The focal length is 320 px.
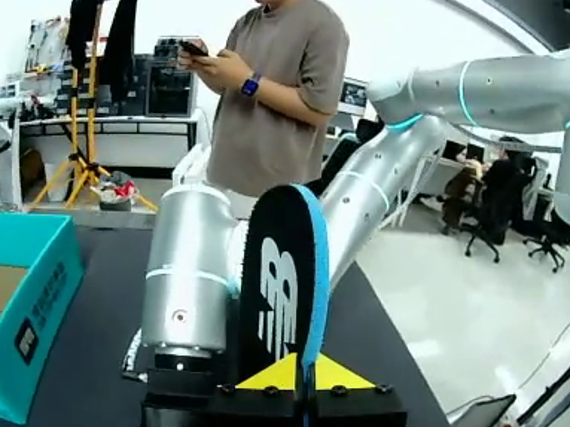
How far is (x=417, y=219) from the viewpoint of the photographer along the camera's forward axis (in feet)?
10.802

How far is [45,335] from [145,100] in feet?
7.440

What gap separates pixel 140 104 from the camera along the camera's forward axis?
223.1 cm

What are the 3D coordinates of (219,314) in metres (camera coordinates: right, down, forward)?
(-0.070, 0.105, 0.312)

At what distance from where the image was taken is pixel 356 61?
2773 millimetres

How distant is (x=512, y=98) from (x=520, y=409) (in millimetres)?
1915

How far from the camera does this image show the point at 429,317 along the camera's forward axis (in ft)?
6.081

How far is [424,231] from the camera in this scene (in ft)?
10.054

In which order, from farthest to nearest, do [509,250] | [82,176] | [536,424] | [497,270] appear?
[509,250]
[497,270]
[82,176]
[536,424]

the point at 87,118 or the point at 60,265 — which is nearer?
the point at 60,265

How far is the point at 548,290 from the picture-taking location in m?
2.367

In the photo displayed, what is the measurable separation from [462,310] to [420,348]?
0.631 m

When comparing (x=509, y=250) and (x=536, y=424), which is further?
(x=509, y=250)

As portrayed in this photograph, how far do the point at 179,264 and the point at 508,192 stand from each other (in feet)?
9.967

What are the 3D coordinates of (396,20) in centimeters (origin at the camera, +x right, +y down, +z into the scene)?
(108.1, -199.1, 261.3)

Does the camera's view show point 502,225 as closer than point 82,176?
No

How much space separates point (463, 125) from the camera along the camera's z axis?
0.387 m

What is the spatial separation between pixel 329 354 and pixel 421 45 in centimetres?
332.9

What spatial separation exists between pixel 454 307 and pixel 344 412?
7.710ft

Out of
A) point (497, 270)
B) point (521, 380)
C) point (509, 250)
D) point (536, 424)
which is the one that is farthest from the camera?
point (509, 250)

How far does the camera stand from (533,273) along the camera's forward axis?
2660mm

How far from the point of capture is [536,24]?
2.315m

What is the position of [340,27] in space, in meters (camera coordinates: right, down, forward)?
(0.140, -0.512, 0.744)
